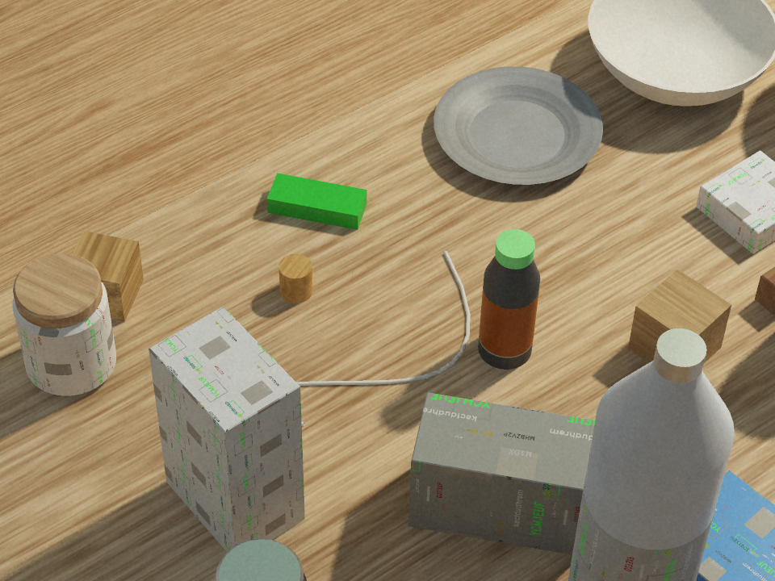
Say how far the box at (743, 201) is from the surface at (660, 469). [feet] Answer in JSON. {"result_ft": 1.6}
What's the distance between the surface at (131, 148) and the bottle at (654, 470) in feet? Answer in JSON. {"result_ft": 5.0}
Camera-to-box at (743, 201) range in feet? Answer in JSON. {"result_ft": 5.2}
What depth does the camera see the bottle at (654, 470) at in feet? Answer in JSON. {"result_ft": 3.7}
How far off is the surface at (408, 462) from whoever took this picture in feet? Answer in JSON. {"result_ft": 4.7}
